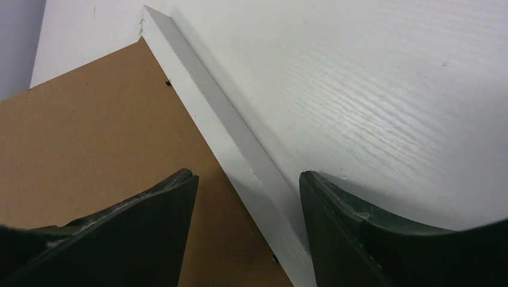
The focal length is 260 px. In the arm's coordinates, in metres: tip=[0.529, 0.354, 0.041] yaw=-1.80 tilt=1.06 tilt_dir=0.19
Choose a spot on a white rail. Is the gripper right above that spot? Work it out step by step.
White rail: at (239, 155)
Where the gripper would land: (247, 174)
Error right in the image ≈ -0.005 m
Error up in the image ≈ 0.010 m
Image right, in the arm's axes = (cos(yaw), sin(yaw)) = (cos(-1.80), sin(-1.80)) = (-0.227, -0.974)
Image up, in the arm's axes = (-sin(yaw), cos(yaw)) = (0.974, -0.227)
Move = error right × image right + error up × image up = -0.005 × (-0.227, -0.974) + 0.010 × (0.974, -0.227) = (0.011, 0.003) m
Goal = tip + move = (0.529, 0.354) + (0.011, 0.003) = (0.540, 0.357) m
Distance to move = √(0.011² + 0.003²) = 0.011 m
Lined up (within 0.02 m)? 0.011 < 0.02, so yes
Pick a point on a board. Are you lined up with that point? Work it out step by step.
Board: at (90, 132)
Where the gripper would land: (247, 174)
Error right in the image ≈ -0.114 m
Error up in the image ≈ 0.028 m
Image right, in the arm's axes = (cos(yaw), sin(yaw)) = (cos(-1.80), sin(-1.80)) = (-0.227, -0.974)
Image up, in the arm's axes = (-sin(yaw), cos(yaw)) = (0.974, -0.227)
Move = error right × image right + error up × image up = -0.114 × (-0.227, -0.974) + 0.028 × (0.974, -0.227) = (0.053, 0.105) m
Goal = tip + move = (0.529, 0.354) + (0.053, 0.105) = (0.582, 0.459) m
Distance to move = √(0.053² + 0.105²) = 0.118 m
Lined up (within 0.02 m)? 0.118 ≥ 0.02, so no
